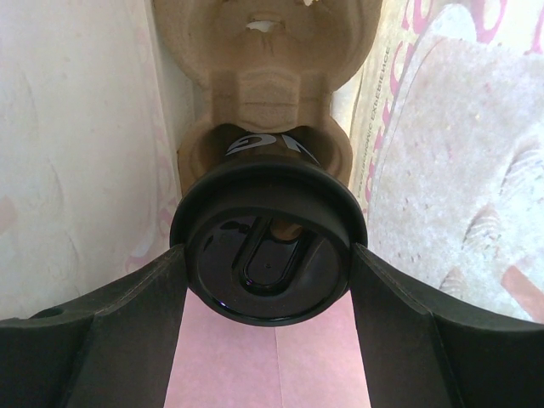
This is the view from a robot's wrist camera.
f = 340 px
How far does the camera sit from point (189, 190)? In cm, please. 13.6 cm
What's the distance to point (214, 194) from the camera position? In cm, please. 13.4 cm
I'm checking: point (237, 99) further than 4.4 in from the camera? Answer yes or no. yes
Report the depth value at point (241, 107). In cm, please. 16.7 cm
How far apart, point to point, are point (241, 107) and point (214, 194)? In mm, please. 56 mm
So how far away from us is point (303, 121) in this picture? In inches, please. 6.7 in
